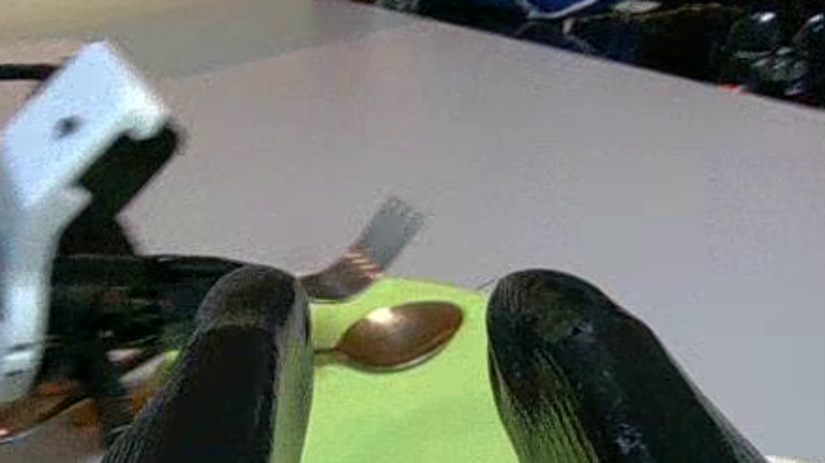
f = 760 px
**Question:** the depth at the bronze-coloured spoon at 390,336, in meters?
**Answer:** It's 0.362 meters away.

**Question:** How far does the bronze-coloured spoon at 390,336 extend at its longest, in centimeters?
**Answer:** Approximately 6.3 centimeters.

